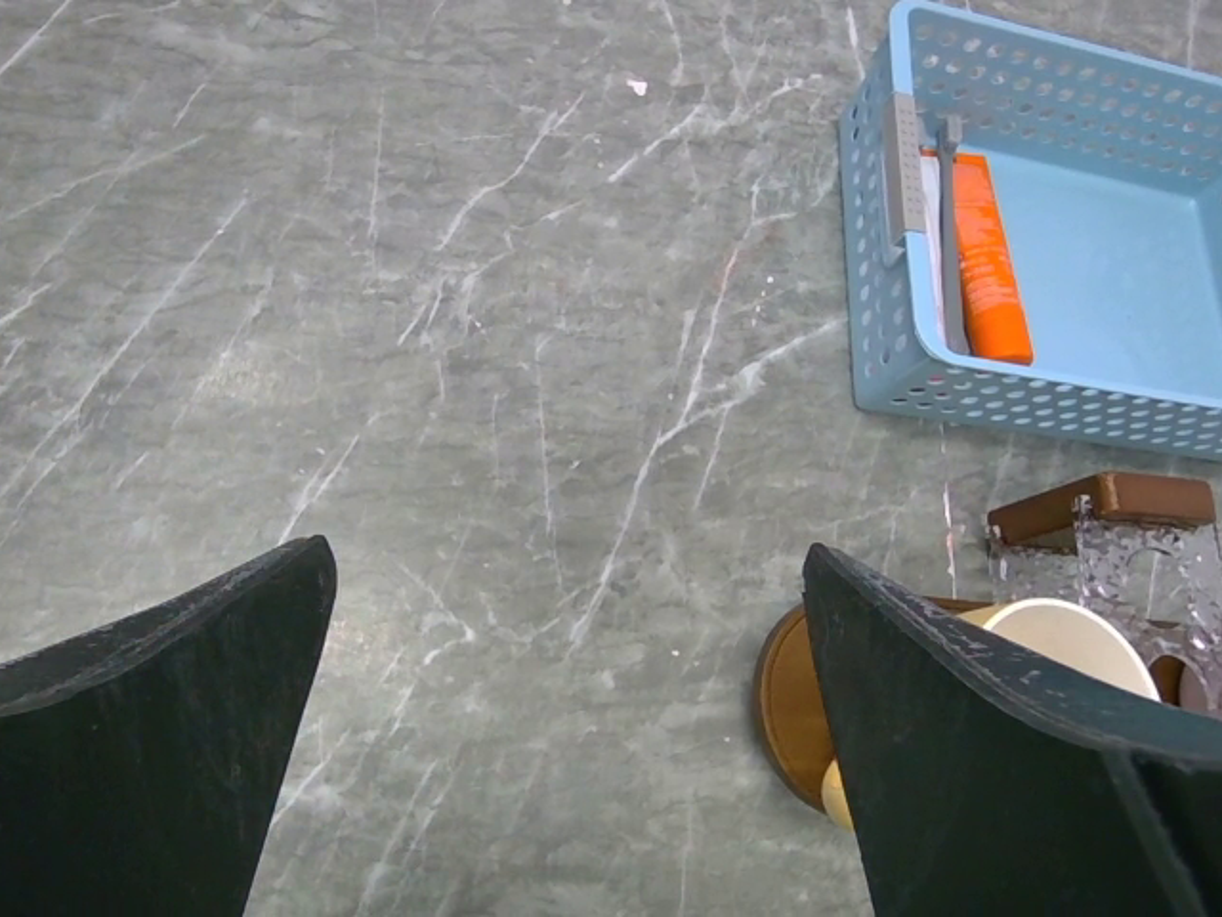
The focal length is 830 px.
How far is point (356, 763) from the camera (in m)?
0.334
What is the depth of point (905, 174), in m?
0.388
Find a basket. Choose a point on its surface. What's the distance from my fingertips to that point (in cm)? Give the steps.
Where the fingertips would meet: pixel (565, 560), depth ≈ 14.9 cm
Basket: pixel (1165, 167), depth ≈ 52.7 cm
Forward = object depth − fingertip depth = 52.7 − 14.9 = 37.8 cm
Right of the fingertips ≈ 37.2 cm
Down from the fingertips ≈ -20.9 cm
Straight-line distance = √(forward² + right² + down²) = √(37.8² + 37.2² + (-20.9)²) = 57.0 cm
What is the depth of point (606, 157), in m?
0.451
